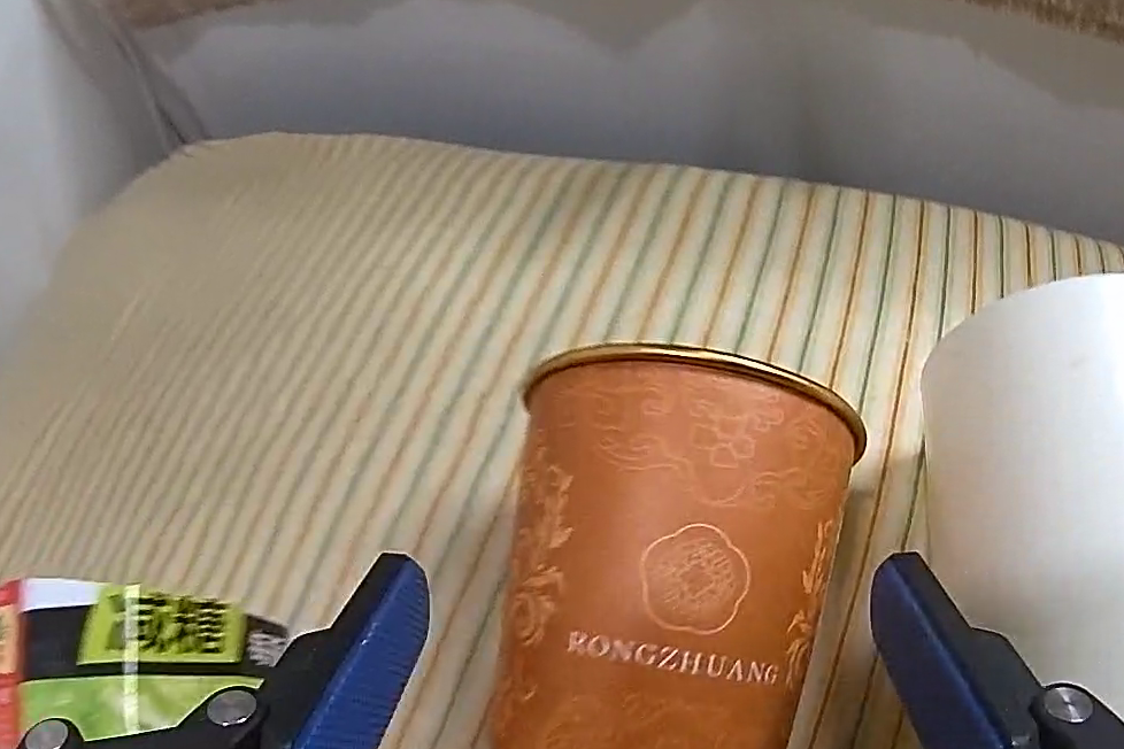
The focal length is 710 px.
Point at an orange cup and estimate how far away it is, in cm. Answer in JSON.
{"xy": [679, 479], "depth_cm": 11.2}
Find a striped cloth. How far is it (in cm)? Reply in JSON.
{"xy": [264, 370], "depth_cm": 21.9}
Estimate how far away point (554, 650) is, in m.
0.107
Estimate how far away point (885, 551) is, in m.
0.163
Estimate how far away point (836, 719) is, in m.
0.143
